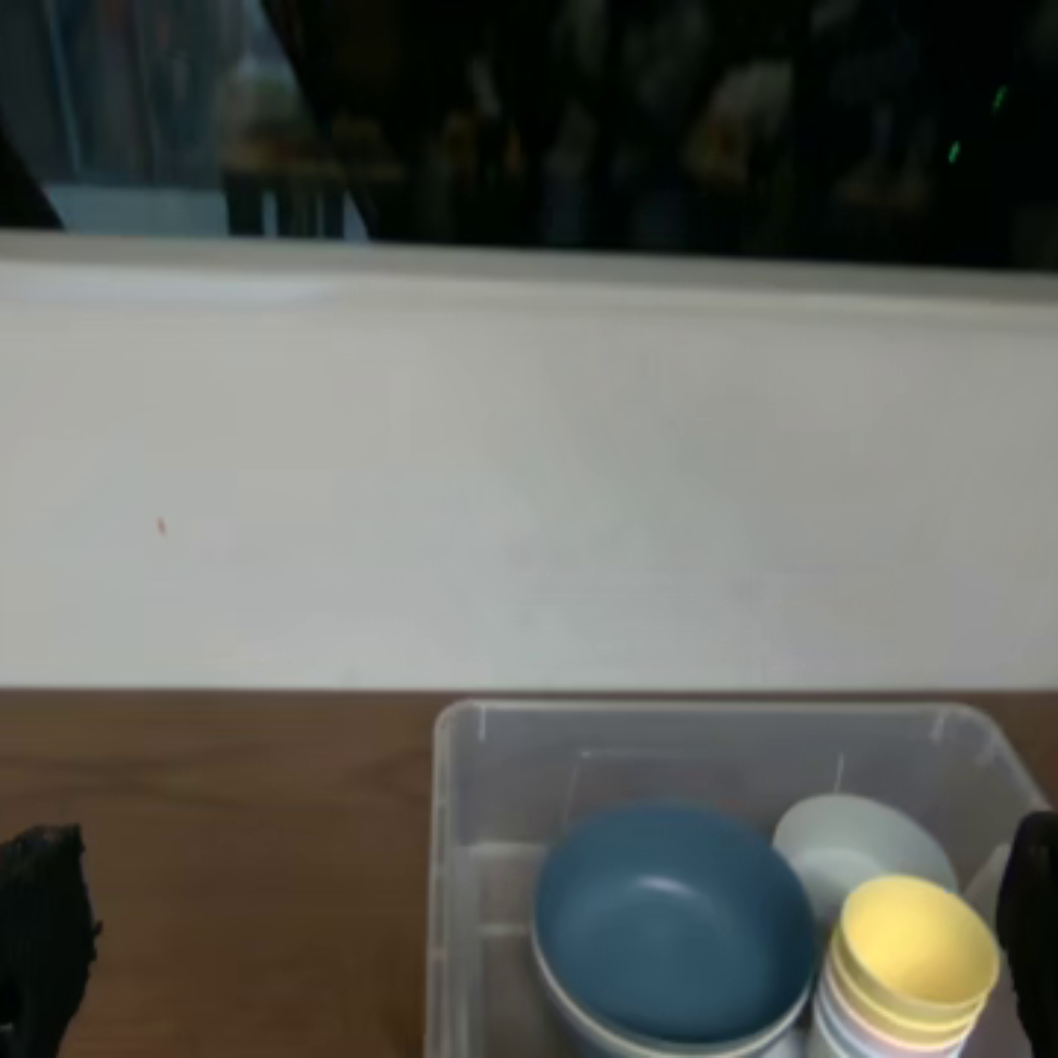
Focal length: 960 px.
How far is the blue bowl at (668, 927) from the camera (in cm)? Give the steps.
Physical span: about 16.6 cm
Opposite edges: (533, 928), (815, 928)
Span in pixels = 815 - 533 = 282 px
Depth = focal length * physical span / span in pixels = 960 * 16.6 / 282 = 56.5 cm
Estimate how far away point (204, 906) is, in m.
0.658
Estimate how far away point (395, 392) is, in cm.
68.8
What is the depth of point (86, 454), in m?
0.701
